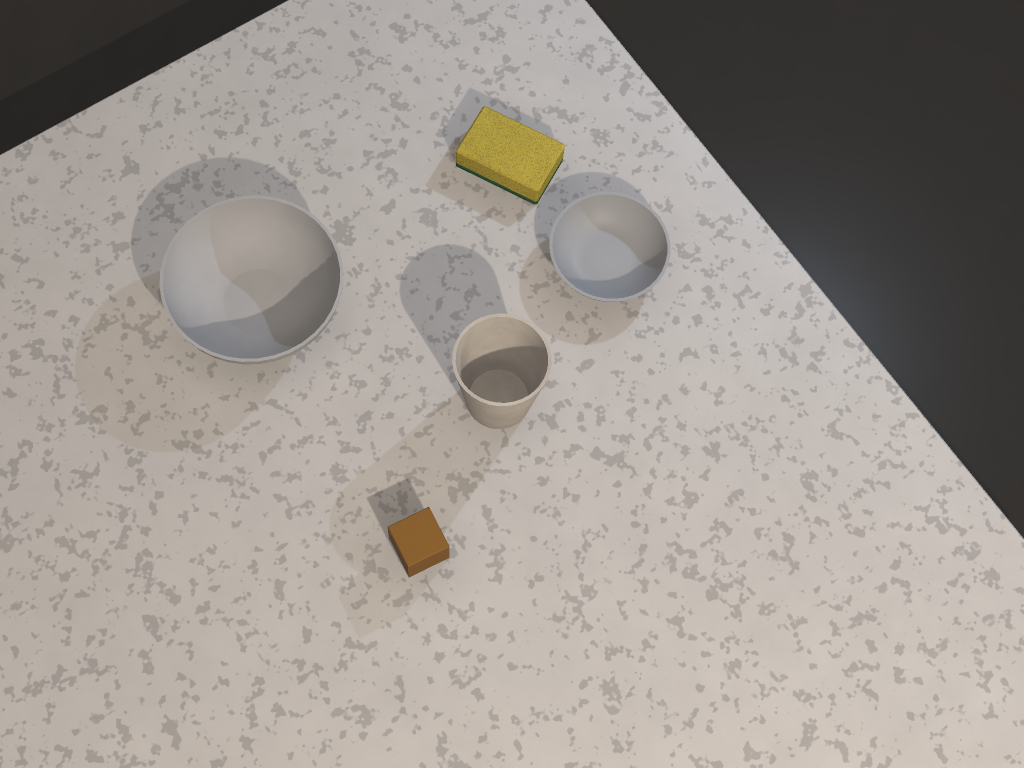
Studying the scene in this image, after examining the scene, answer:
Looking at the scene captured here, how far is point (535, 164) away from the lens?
146.6cm

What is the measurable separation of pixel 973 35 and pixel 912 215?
1.074 ft

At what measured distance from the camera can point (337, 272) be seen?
4.602 ft

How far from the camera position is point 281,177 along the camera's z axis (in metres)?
1.49

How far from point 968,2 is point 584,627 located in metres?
1.41

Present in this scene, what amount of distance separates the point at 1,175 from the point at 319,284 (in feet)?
1.09

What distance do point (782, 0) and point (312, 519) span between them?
4.316 ft

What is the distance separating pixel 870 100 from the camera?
7.409 feet

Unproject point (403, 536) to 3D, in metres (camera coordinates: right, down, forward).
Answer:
(-0.093, 0.131, 1.322)

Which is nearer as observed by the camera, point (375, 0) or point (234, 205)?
point (234, 205)

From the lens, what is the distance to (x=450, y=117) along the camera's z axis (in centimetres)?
151.6

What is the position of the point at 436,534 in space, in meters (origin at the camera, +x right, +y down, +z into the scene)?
(-0.065, 0.130, 1.324)

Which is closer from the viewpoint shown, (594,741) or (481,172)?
(594,741)

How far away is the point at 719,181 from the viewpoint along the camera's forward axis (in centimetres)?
150.2

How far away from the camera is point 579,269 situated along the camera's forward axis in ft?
4.78

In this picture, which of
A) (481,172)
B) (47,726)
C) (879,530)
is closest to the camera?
(47,726)

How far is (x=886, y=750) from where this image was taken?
1.31 metres
